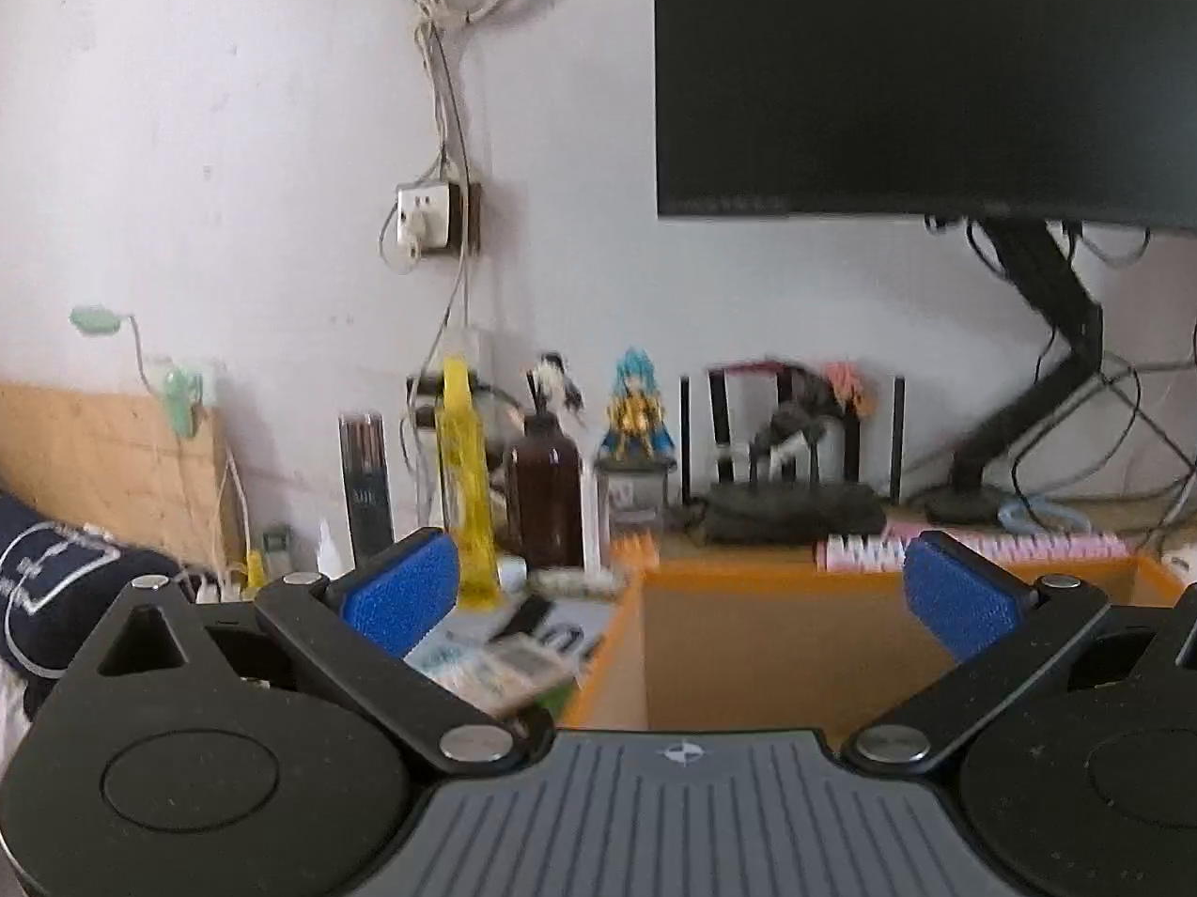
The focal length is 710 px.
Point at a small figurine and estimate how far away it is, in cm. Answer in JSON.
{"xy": [639, 422], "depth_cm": 62.0}
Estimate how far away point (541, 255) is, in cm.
86.9
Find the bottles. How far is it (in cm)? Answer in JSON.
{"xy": [538, 497], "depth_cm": 60.2}
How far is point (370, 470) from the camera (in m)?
0.522
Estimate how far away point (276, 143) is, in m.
0.916
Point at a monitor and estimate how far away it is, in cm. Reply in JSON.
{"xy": [942, 51], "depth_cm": 53.3}
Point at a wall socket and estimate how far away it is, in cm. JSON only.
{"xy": [421, 215], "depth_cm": 83.3}
